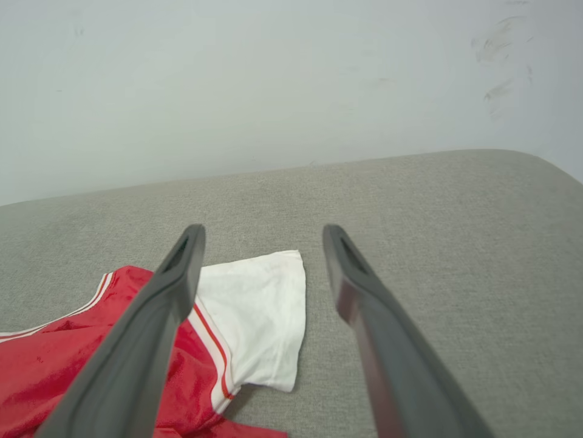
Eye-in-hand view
I'm checking: pixel (40, 92) further than 300 mm from the camera? (yes/no)

Yes

Tell me the distance between the camera and pixel (57, 72).

539 mm

In the actual world, pixel (57, 72) is how far from pixel (497, 253)?

784 mm

